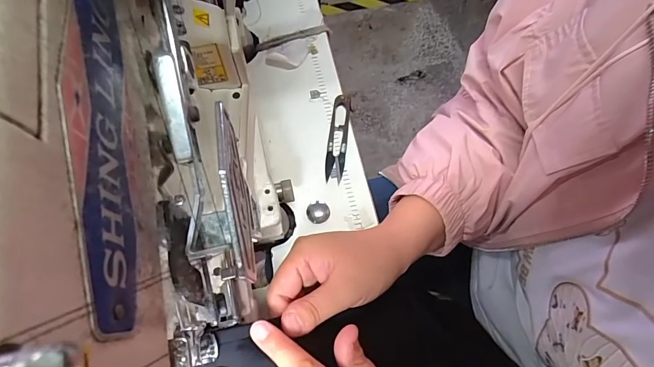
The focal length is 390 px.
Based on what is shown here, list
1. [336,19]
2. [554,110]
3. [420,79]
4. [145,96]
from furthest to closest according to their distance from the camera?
[336,19]
[420,79]
[554,110]
[145,96]

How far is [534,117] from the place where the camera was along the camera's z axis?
0.32 meters

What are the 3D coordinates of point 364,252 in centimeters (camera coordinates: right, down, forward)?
(2.8, 5.2, 29.5)

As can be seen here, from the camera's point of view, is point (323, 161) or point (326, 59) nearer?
point (323, 161)

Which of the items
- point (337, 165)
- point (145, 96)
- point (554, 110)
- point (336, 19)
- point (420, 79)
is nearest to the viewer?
point (145, 96)

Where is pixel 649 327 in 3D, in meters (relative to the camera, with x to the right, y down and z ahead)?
(0.204, 0.091, 0.246)

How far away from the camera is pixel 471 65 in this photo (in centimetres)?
39.2

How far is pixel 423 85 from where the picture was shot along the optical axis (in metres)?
1.44

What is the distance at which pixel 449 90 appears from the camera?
1.44 metres

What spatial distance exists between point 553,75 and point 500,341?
0.30 m

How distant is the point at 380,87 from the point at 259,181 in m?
1.22

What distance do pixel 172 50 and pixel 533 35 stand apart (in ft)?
1.00

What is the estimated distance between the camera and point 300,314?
10.57 inches

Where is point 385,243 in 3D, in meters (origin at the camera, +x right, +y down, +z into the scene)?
(0.046, 0.047, 0.304)

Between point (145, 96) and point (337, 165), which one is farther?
point (337, 165)

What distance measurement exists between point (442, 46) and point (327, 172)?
1.27 metres

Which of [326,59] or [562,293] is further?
[326,59]

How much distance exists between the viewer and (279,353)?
0.807 ft

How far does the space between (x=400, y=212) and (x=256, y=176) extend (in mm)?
128

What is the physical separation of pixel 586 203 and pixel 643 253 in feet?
0.15

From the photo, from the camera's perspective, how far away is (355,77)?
147.8cm

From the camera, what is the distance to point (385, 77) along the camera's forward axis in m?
1.48

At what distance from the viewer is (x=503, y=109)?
373mm
